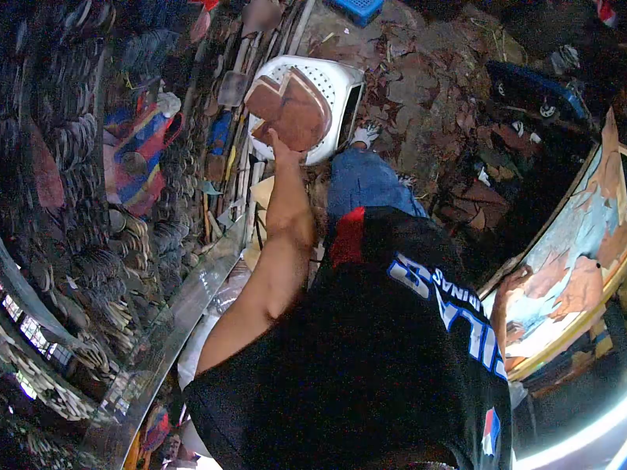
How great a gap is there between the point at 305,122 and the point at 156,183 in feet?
2.127

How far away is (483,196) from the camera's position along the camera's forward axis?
0.851 metres

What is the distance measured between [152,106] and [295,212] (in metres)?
0.736

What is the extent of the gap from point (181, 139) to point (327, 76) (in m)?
0.708

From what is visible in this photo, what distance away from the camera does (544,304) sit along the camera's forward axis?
60.1 cm

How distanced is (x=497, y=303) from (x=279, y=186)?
60.4cm

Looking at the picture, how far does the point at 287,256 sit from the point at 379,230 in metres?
0.188

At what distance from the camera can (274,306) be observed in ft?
0.729

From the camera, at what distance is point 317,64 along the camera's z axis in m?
0.542

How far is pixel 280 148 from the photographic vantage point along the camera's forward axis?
0.563 m

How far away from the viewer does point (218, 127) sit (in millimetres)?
1082

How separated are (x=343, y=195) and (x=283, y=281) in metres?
0.390

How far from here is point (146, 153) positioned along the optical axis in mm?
698

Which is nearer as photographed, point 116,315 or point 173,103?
point 116,315

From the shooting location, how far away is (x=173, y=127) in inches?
31.54

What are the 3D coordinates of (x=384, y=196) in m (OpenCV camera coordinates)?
(0.158, -0.085, 0.518)

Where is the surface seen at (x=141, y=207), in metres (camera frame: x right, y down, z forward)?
(-0.657, -0.106, 0.742)

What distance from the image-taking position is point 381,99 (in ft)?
3.430

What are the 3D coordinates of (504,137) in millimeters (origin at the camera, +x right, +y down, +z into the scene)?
(886, -461, 788)
